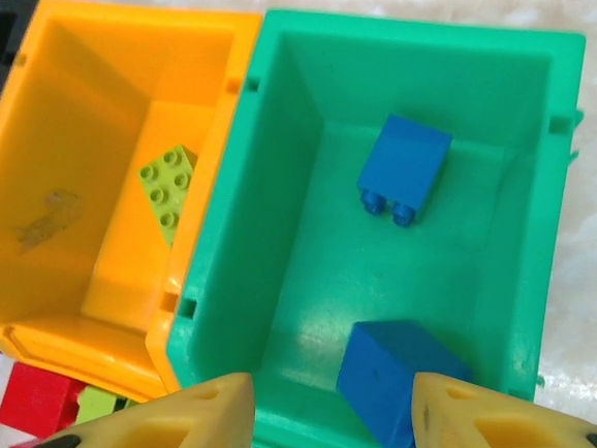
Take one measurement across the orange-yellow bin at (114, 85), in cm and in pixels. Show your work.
True size ≈ 18.1 cm
Opposite edges: (60, 372), (143, 8)
Size in the image = √((143 − 60)² + (372 − 8)²) = 373 px
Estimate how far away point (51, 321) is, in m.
0.215
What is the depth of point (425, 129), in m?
0.186
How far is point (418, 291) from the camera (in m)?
0.204
